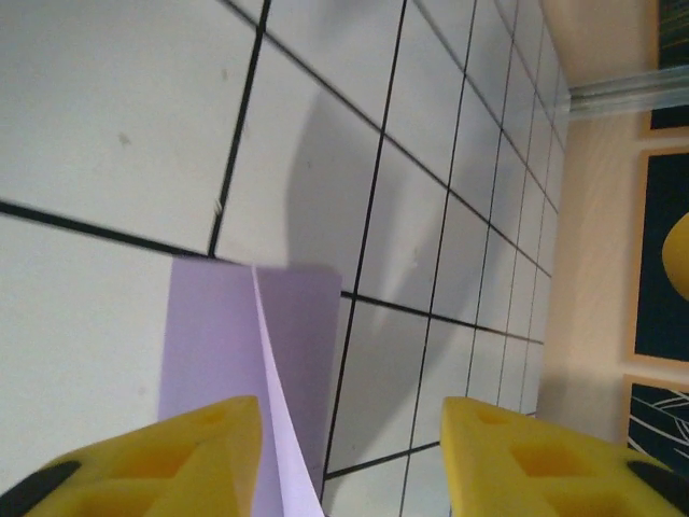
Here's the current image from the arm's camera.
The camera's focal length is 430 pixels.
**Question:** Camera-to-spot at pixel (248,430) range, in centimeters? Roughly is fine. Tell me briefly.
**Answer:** About 8 cm.

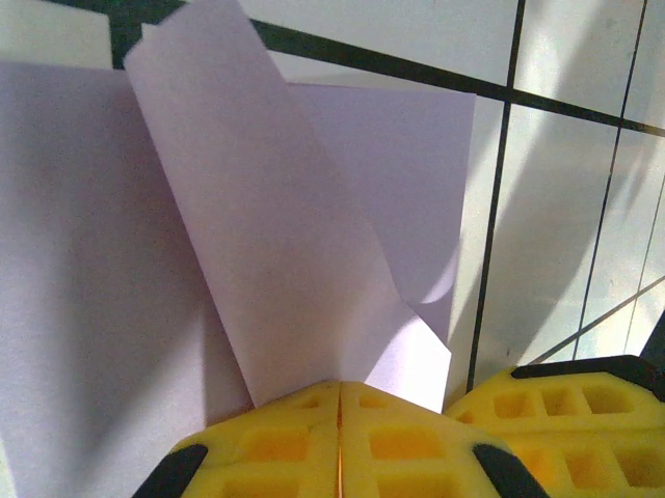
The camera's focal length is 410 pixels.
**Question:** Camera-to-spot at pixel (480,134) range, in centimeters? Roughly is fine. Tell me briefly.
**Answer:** About 11 cm.

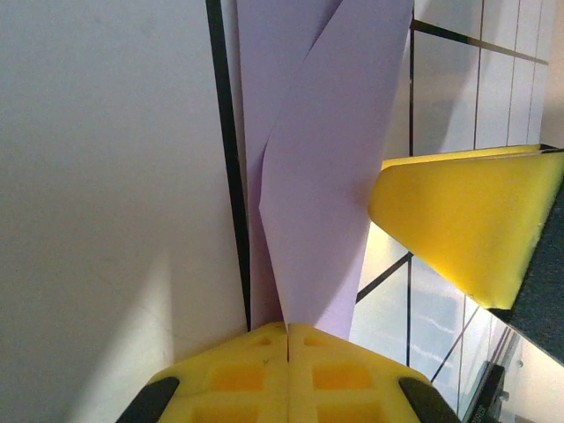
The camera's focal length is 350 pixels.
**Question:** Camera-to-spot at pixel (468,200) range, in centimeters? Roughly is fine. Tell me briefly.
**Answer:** About 7 cm.

